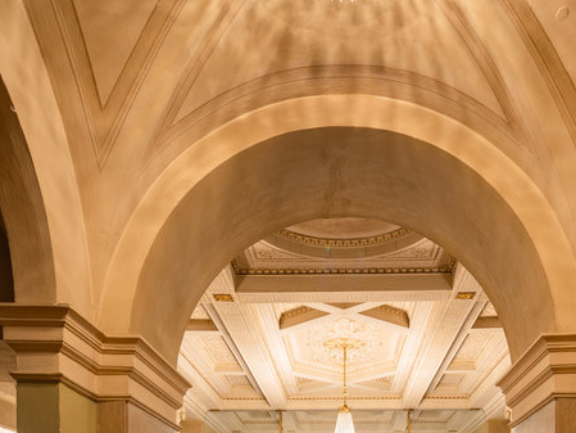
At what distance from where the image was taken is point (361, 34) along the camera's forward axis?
18.7 feet

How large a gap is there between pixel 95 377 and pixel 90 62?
6.04 ft

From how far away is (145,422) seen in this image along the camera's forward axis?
20.2 feet

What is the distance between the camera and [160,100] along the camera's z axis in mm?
5755

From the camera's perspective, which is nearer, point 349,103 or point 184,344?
point 349,103

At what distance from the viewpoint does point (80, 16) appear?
5175 mm

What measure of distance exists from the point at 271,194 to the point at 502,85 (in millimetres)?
1894

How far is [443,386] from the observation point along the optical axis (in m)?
15.9

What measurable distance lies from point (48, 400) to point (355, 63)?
8.87ft

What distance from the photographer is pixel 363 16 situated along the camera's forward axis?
559 centimetres

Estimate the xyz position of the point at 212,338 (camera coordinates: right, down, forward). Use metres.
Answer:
(-1.04, 1.68, 12.84)

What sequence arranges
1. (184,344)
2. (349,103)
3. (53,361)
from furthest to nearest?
(184,344), (349,103), (53,361)

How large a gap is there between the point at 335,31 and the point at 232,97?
0.76 meters

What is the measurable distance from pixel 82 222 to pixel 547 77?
2.90m

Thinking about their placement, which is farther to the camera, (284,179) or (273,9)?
(284,179)

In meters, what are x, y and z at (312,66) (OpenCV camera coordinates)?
(0.16, -0.93, 5.84)

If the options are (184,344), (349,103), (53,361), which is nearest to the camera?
(53,361)

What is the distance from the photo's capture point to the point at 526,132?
18.5ft

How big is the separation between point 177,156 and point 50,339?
58.8 inches

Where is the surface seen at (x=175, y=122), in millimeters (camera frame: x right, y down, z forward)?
(-696, -578, 5866)

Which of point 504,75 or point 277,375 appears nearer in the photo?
point 504,75

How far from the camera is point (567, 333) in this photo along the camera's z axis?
210 inches

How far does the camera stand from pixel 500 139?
575 centimetres
